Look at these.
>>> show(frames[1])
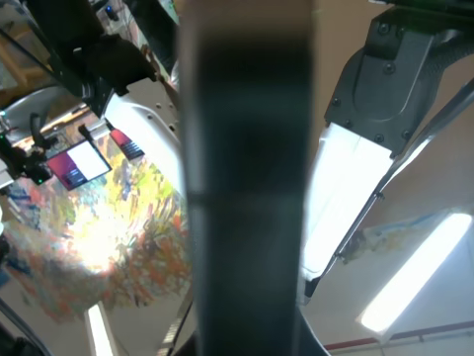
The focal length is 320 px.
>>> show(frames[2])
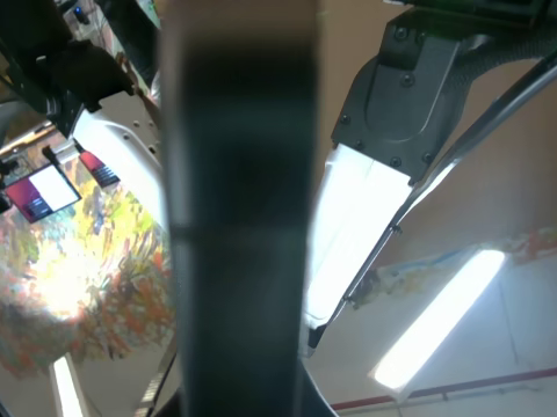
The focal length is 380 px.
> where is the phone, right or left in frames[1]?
left
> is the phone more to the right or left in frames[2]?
left
